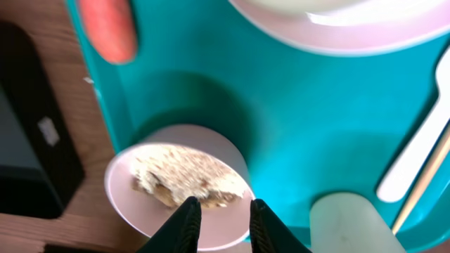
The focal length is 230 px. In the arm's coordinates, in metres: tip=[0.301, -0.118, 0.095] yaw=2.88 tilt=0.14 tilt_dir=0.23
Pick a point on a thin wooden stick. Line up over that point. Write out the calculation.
Thin wooden stick: pixel (411, 203)
Spot straight below the gripper: (240, 109)
Gap right in the image ≈ 0.154 m
Gap up in the image ≈ -0.079 m
Image right, in the arm's axes = (cos(yaw), sin(yaw)) = (cos(2.88), sin(2.88)) = (-0.966, 0.259)
Image up, in the arm's axes = (-sin(yaw), cos(yaw)) = (-0.259, -0.966)
Move = gap right × image right + gap up × image up = 0.154 × (-0.966, 0.259) + (-0.079) × (-0.259, -0.966) = (-0.128, 0.116) m
Goal = tip + move = (0.301, -0.118) + (-0.128, 0.116) = (0.173, -0.002) m
Length of the move = √((-0.128)² + 0.116²) = 0.173 m
Lined up before the move (within 0.02 m)? 0.173 ≥ 0.02, so no
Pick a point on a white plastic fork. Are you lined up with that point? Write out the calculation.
White plastic fork: pixel (403, 171)
Spot straight below the gripper: (240, 109)
Gap right in the image ≈ 0.132 m
Gap up in the image ≈ -0.042 m
Image right, in the arm's axes = (cos(yaw), sin(yaw)) = (cos(2.88), sin(2.88)) = (-0.966, 0.259)
Image up, in the arm's axes = (-sin(yaw), cos(yaw)) = (-0.259, -0.966)
Move = gap right × image right + gap up × image up = 0.132 × (-0.966, 0.259) + (-0.042) × (-0.259, -0.966) = (-0.117, 0.075) m
Goal = tip + move = (0.301, -0.118) + (-0.117, 0.075) = (0.184, -0.043) m
Length of the move = √((-0.117)² + 0.075²) = 0.139 m
Lined up (within 0.02 m)? 0.139 ≥ 0.02, so no
